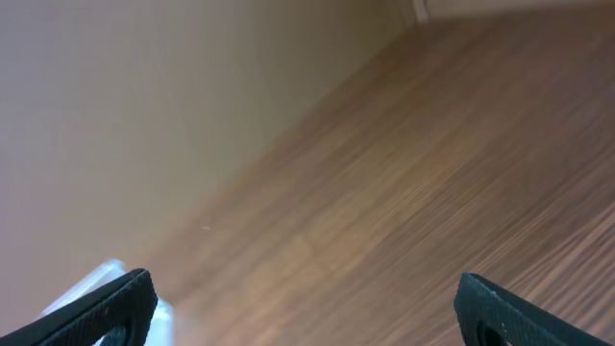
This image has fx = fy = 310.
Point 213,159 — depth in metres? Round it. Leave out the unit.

0.61

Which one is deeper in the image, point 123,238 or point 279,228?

point 123,238

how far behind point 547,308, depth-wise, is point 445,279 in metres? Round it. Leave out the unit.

0.05

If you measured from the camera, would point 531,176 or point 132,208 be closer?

point 531,176

